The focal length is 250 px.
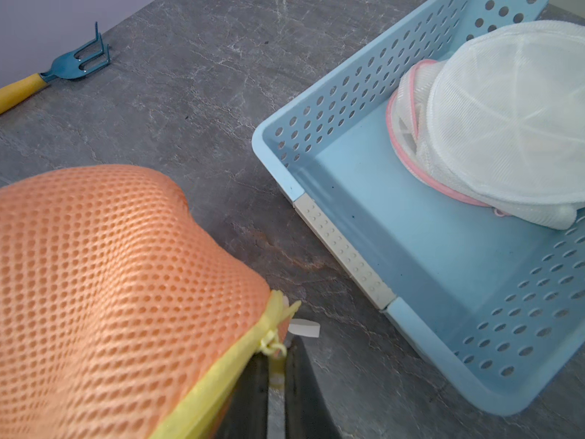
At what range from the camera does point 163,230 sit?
97 millimetres

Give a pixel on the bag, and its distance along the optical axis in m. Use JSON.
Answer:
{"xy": [72, 284], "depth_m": 0.090}

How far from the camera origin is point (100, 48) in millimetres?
366

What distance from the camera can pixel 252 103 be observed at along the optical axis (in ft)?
1.008

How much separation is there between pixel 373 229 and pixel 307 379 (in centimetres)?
18.2

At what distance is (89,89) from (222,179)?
27.3cm

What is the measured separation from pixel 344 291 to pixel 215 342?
0.165 meters

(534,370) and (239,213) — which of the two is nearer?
(534,370)

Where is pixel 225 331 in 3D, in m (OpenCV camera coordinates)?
(-0.023, 0.035, 0.081)

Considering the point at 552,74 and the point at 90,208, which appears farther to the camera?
the point at 552,74

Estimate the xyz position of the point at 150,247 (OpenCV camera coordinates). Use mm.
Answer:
(-55, 10, 92)

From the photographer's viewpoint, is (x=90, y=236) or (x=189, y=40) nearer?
(x=90, y=236)

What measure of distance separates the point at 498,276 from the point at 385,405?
13.5 cm

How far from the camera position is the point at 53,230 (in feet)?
0.298

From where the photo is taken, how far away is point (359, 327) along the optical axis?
21.5 centimetres

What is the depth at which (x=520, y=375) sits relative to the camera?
0.139m

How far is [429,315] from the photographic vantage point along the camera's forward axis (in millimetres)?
211

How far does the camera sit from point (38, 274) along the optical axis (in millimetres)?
86
